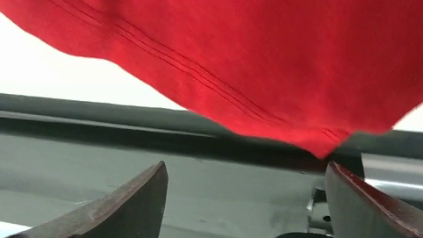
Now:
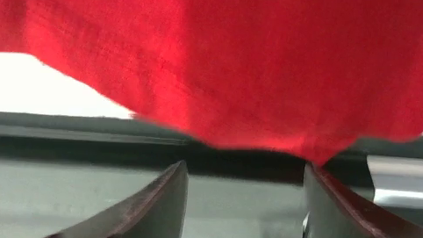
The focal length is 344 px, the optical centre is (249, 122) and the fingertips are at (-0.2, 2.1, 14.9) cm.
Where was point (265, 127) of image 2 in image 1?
[274, 120]
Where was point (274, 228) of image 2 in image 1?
[281, 210]
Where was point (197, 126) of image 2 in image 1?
[225, 117]
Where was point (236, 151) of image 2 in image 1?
[255, 142]
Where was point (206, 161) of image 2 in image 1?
[222, 147]
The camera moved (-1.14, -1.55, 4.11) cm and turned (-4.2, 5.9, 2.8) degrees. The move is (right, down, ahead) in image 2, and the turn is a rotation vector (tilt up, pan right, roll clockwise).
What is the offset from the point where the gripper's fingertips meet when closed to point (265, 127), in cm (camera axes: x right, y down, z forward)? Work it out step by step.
Same point in image 1: (274, 120)
Lens distortion: small
Without the rotation = (274, 120) rotated by (4.2, -5.9, -2.8) degrees = (238, 94)
Disparity in y = 94 - 127 = -33 px
Pixels from centre = 94 - 122 = -28 px
Depth = (focal length · move down - pixels from centre · move ahead) / disparity = (344 · (-1.55) - (-28) · 4.11) / (-33) = (-533.2 - (-115.08)) / (-33) = -418.12 / (-33) = 12.7 cm
Right of the camera = (x - centre x) · depth / focal length = (265 - 249) · 12.7 / 344 = 0.6 cm
Down from the camera = (y - centre y) · depth / focal length = (127 - 122) · 12.7 / 344 = 0.2 cm
Offset = (right, down, depth) - fingertips = (0.6, 0.2, 12.7) - (-0.2, 2.1, 14.9) = (0.8, -1.9, -2.2) cm
Would closing now pinch that exact spot? no
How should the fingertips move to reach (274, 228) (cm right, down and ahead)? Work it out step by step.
Same point in image 1: (281, 210)
Lens distortion: small
Without the rotation = (281, 210) rotated by (4.2, -5.9, -2.8) degrees = (249, 182)
Disparity in y = 182 - 228 = -46 px
Pixels from centre = 182 - 122 = 60 px
Depth = (focal length · move down - pixels from centre · move ahead) / disparity = (344 · (-1.55) - 60 · 4.11) / (-46) = (-533.2 - 246.6) / (-46) = -779.8 / (-46) = 17.0 cm
Right of the camera = (x - centre x) · depth / focal length = (274 - 249) · 17.0 / 344 = 1.2 cm
Down from the camera = (y - centre y) · depth / focal length = (228 - 122) · 17.0 / 344 = 5.2 cm
Offset = (right, down, depth) - fingertips = (1.2, 5.2, 17.0) - (-0.2, 2.1, 14.9) = (1.4, 3.1, 2.1) cm
Would closing now pinch that exact spot? no
